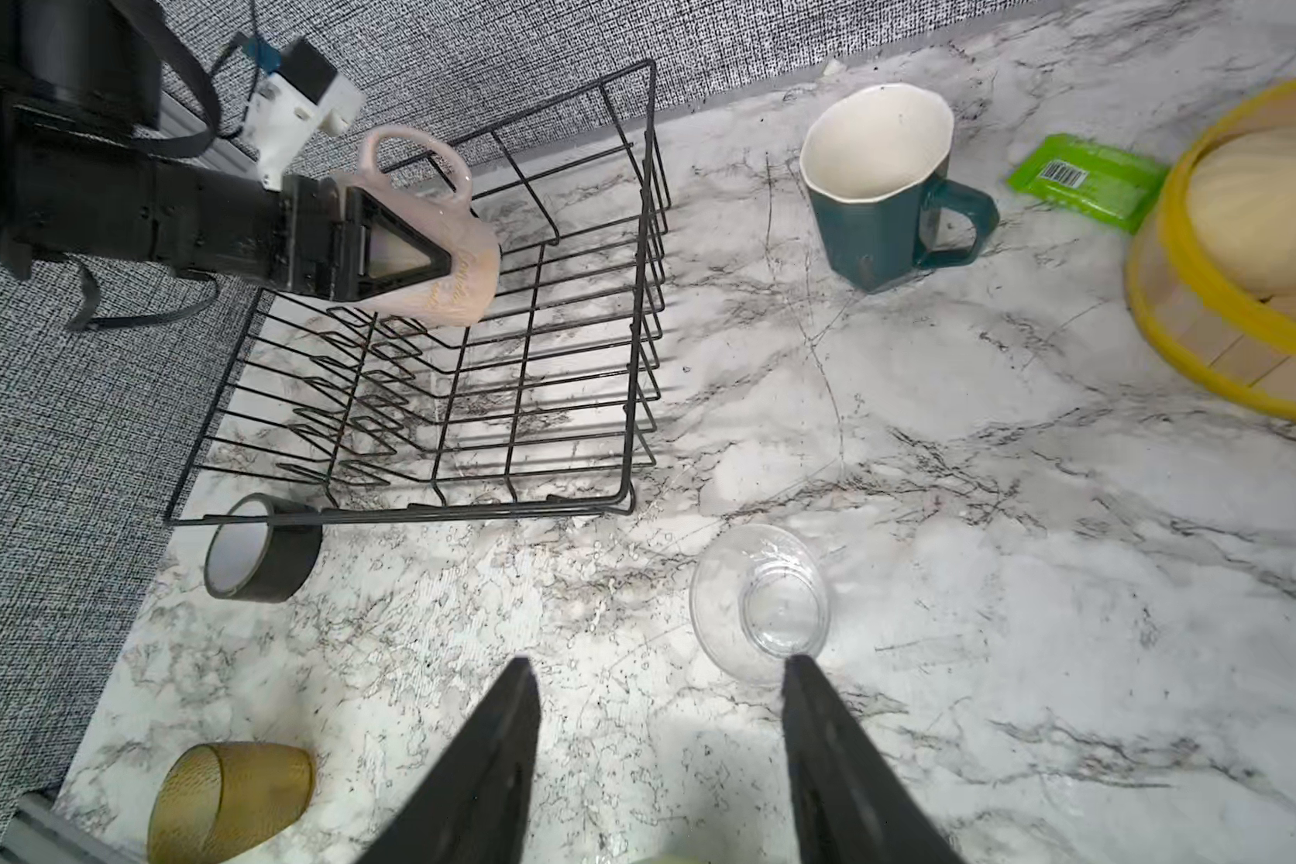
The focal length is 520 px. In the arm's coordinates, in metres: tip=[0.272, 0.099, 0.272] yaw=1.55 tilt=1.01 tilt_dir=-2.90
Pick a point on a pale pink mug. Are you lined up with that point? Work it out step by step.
Pale pink mug: pixel (464, 260)
Spot straight below the gripper: (827, 695)
Error right in the picture ≈ -0.202 m
Error up in the picture ≈ 0.259 m
Picture right, in the arm's axes = (cos(yaw), sin(yaw)) = (cos(1.55), sin(1.55)) = (0.021, 1.000)
Picture up, in the arm's axes = (-sin(yaw), cos(yaw)) = (-1.000, 0.021)
Move = error right × picture right + error up × picture up = -0.202 × (0.021, 1.000) + 0.259 × (-1.000, 0.021) = (-0.263, -0.197) m
Goal = tip + move = (0.272, 0.099) + (-0.263, -0.197) = (0.009, -0.098) m
Length of the move = √((-0.263)² + (-0.197)²) = 0.329 m
Lined up (within 0.02 m)? 0.329 ≥ 0.02, so no
